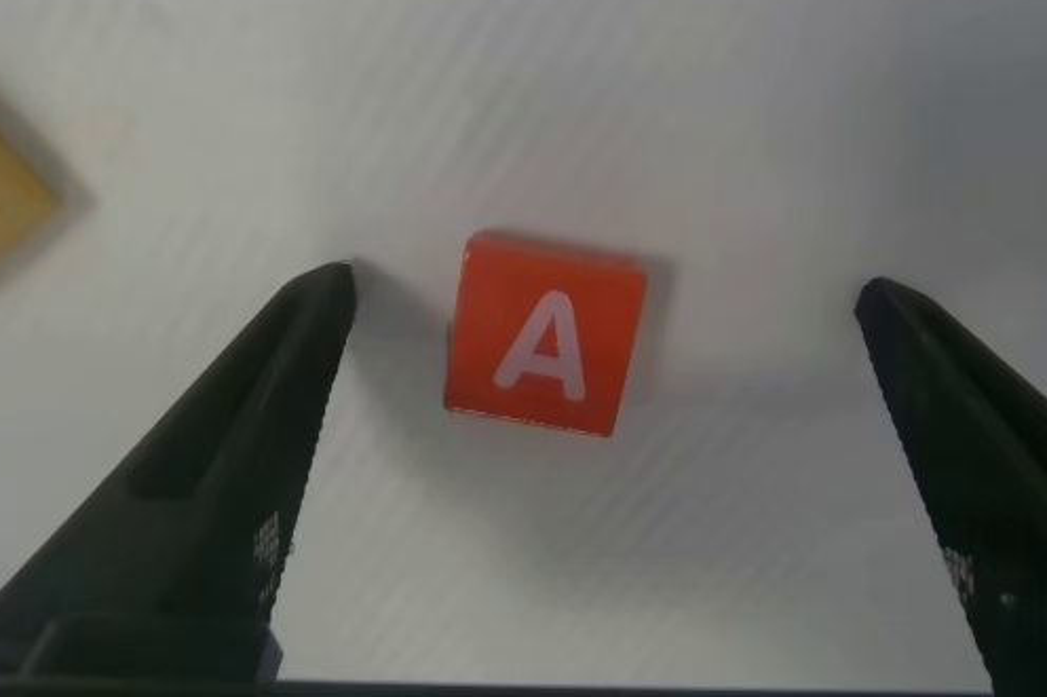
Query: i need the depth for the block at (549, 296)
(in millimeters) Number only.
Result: 111
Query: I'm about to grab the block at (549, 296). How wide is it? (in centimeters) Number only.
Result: 3.0
